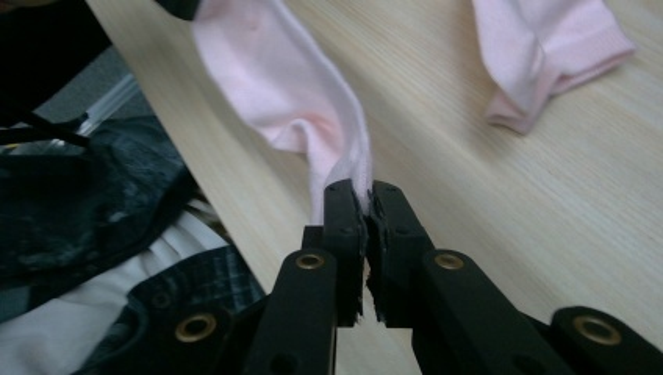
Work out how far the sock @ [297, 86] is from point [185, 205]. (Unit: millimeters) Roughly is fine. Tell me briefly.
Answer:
Roughly 159 millimetres in a straight line.
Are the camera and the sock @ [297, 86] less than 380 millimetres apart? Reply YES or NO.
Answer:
YES.
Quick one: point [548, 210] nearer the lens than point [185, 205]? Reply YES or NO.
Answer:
YES.
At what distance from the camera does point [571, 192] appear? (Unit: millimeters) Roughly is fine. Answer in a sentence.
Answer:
The depth is 154 millimetres.
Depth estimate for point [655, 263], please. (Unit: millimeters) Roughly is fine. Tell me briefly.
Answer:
137 millimetres.
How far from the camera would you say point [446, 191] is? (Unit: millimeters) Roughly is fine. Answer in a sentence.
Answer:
It's 171 millimetres away.
